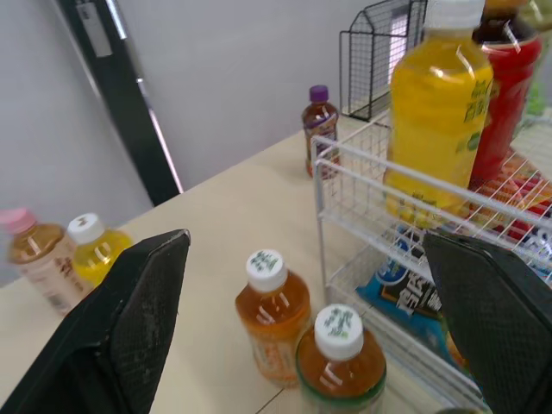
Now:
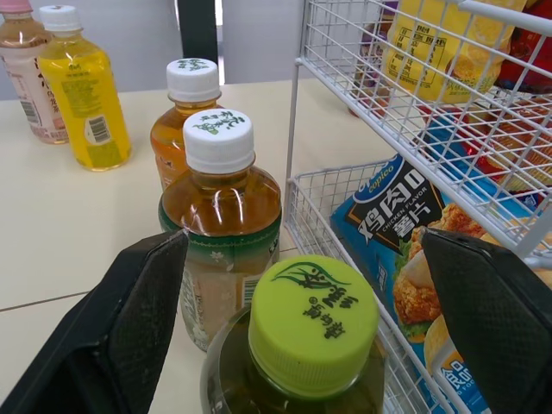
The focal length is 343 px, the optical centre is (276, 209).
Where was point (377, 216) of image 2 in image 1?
[410, 295]
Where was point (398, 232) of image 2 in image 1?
[434, 306]
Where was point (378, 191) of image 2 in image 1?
[400, 275]
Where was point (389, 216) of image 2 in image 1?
[420, 294]
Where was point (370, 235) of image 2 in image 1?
[411, 311]
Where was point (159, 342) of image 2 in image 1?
on the gripper
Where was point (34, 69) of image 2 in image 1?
[56, 267]
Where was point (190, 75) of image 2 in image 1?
[270, 273]
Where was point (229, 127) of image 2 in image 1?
[346, 323]
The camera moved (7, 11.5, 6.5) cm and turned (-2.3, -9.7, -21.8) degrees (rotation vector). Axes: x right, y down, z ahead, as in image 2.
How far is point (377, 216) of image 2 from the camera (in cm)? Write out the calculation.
Same point in image 1: (410, 295)
Lens distortion: small
Corrected for the turn = (410, 295) rotated by (2.3, 9.7, 21.8) degrees = (435, 344)
Disparity in y = 344 − 216 = 128 px
Pixels from centre = 344 − 209 = 135 px
Depth = (focal length × move down − pixels from centre × move ahead) / disparity = (343 × 11.5 − 135 × 6.5) / 128 = (3944.5 − 877.5) / 128 = 3067 / 128 = 24.0 cm
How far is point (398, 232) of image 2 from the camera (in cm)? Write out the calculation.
Same point in image 1: (434, 306)
Lens distortion: small
Corrected for the turn = (434, 306) rotated by (2.3, 9.7, 21.8) degrees = (456, 366)
Disparity in y = 366 − 232 = 134 px
Pixels from centre = 366 − 209 = 157 px
Depth = (focal length × move down − pixels from centre × move ahead) / disparity = (343 × 11.5 − 157 × 6.5) / 134 = (3944.5 − 1020.5) / 134 = 2924 / 134 = 21.8 cm
